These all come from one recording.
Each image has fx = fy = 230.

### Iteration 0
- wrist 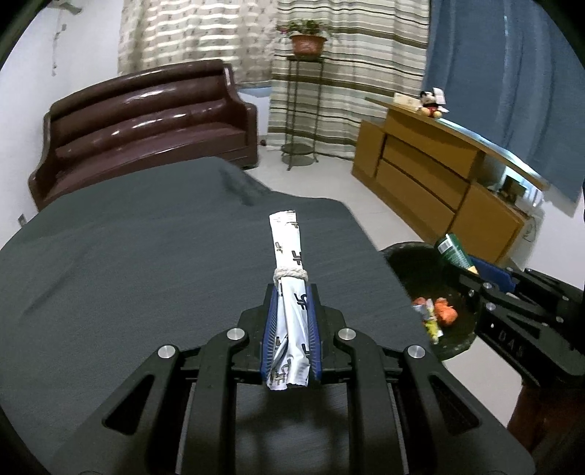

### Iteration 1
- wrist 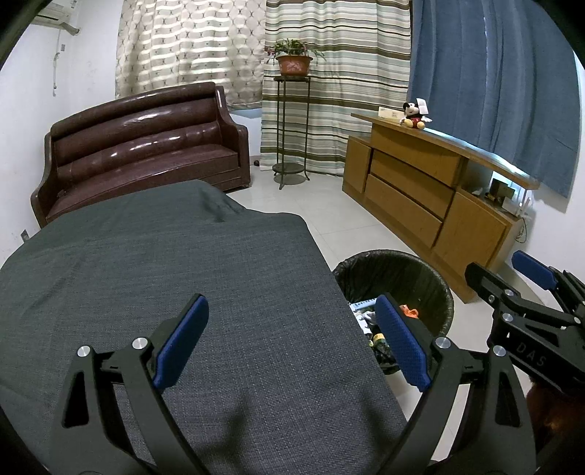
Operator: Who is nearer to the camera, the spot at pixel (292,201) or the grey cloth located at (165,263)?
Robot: It looks like the grey cloth located at (165,263) is nearer.
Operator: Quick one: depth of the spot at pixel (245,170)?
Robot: Its depth is about 175.5 cm.
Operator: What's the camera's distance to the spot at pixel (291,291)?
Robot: It's about 23.5 cm away.
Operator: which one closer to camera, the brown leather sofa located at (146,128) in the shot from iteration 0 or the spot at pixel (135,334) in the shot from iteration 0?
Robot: The spot at pixel (135,334) in the shot from iteration 0, by the look of it.
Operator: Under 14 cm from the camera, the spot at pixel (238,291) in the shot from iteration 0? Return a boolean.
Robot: false
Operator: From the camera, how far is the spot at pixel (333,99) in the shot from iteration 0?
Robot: It's about 172.2 cm away.
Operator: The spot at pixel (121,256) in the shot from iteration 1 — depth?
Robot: Depth: 26.0 cm.
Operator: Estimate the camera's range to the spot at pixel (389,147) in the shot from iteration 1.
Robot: I'd estimate 117.0 cm.
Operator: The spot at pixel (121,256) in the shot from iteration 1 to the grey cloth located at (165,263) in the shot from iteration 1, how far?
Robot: approx 8.6 cm
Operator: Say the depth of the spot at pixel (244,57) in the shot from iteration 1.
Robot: 164.1 cm or so.
